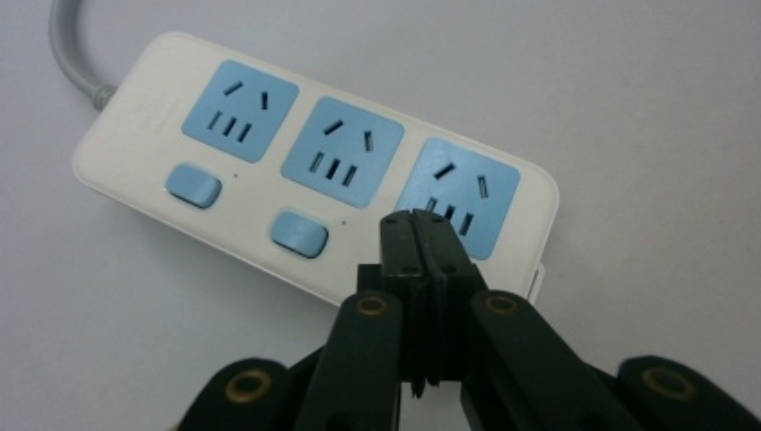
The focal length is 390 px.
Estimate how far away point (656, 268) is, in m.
0.15
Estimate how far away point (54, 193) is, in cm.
17.1
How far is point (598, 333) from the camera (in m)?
0.15
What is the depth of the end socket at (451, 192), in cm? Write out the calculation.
Physical span ≈ 3.4 cm
Edge pixels: (412, 174), (505, 218)
Span in the image = √((505 - 412)² + (218 - 174)²) = 103 px
Depth = focal length × physical span / span in the image = 390 × 3.4 / 103 = 12.9 cm
